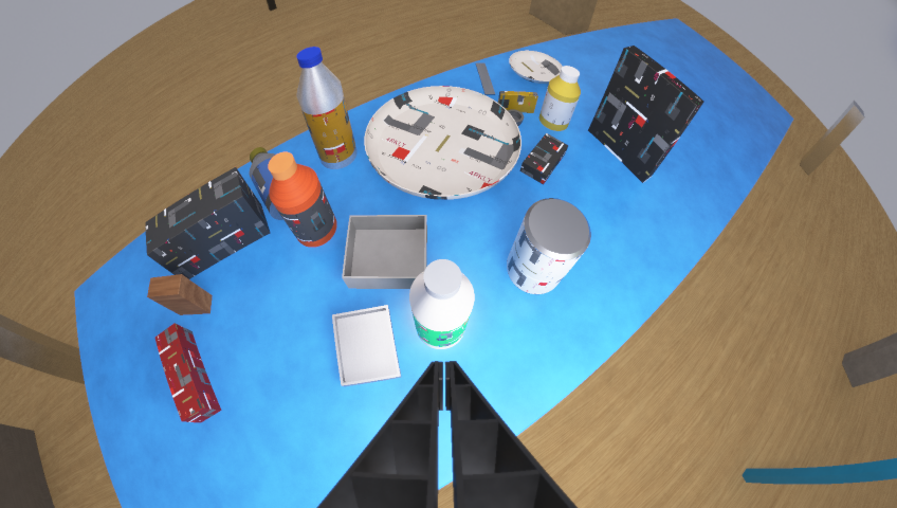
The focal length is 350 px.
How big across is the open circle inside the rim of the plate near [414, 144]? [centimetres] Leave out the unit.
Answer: 23.2
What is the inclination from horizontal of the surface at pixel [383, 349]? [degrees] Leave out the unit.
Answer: 0
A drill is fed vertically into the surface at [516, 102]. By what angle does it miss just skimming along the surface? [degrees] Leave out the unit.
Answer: 0
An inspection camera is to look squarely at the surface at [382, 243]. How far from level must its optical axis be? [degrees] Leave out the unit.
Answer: 90
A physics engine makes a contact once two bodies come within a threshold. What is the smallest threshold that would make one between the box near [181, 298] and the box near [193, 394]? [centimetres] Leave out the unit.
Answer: 2.4
